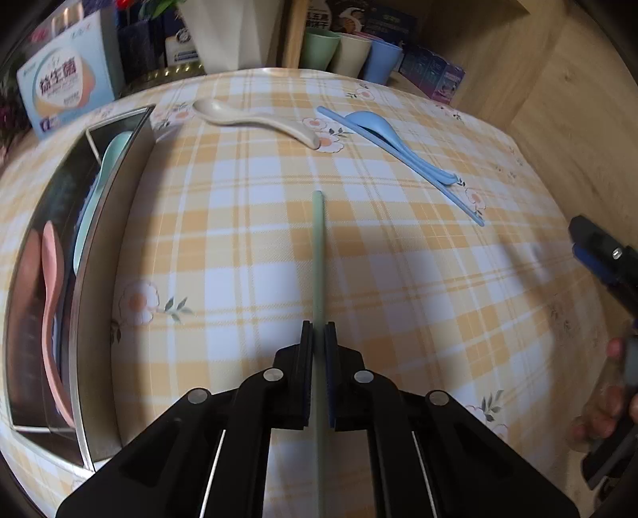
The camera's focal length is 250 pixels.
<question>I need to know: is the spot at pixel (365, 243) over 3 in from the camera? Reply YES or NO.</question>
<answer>YES.</answer>
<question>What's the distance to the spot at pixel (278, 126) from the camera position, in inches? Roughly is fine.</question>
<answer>8 in.</answer>
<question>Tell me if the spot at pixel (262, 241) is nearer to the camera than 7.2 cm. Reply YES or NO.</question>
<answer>NO.</answer>
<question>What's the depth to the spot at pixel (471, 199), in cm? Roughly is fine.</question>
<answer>22 cm.</answer>
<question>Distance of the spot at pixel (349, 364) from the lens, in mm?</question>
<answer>89 mm.</answer>
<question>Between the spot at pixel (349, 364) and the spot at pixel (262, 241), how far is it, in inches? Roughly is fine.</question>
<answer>4 in.</answer>
